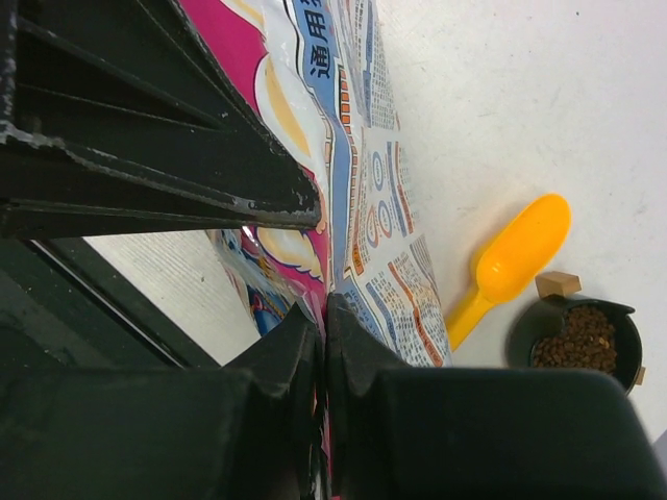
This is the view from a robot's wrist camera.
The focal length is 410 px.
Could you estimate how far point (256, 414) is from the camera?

Roughly 4.3 centimetres

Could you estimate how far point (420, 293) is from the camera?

Roughly 25.8 centimetres

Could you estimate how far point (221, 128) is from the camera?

Roughly 10.4 centimetres

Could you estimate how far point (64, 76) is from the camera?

Roughly 7.6 centimetres

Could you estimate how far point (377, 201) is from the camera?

Roughly 22.6 centimetres

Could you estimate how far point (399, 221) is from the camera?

Roughly 26.3 centimetres

